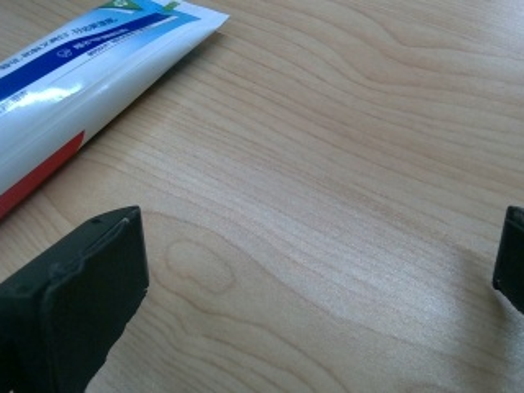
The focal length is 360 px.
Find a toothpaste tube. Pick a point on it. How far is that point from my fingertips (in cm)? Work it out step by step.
Where the fingertips would meet: at (315, 217), depth ≈ 11.2 cm
Toothpaste tube: at (40, 89), depth ≈ 11.8 cm
Ahead = object depth - fingertip depth = 11.8 - 11.2 = 0.6 cm
Right of the fingertips ≈ -9.2 cm
Down from the fingertips ≈ -4.2 cm
Straight-line distance = √(ahead² + right² + down²) = √(0.6² + (-9.2)² + (-4.2)²) = 10.1 cm
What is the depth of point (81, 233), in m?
0.071
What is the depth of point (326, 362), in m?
0.096
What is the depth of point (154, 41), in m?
0.139
